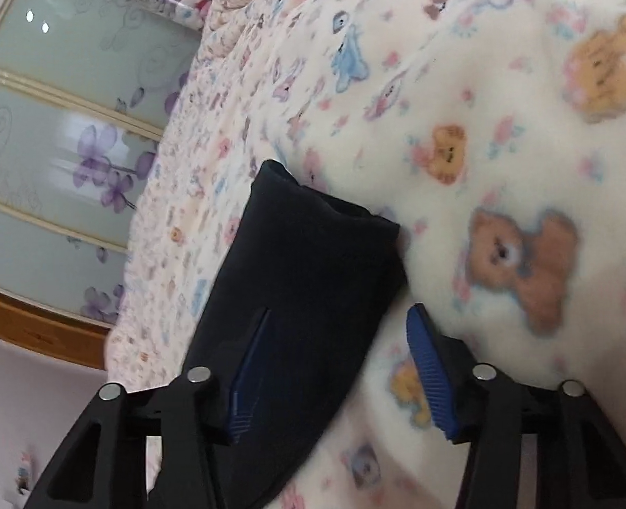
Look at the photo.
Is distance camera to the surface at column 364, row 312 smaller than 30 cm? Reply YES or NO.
YES.

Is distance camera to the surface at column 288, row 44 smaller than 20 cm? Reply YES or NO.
NO.

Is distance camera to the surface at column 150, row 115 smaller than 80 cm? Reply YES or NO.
NO.

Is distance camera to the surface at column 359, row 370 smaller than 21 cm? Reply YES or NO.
YES.

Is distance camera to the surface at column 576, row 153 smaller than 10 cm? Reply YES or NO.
YES.

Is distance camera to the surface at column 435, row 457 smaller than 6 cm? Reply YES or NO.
NO.

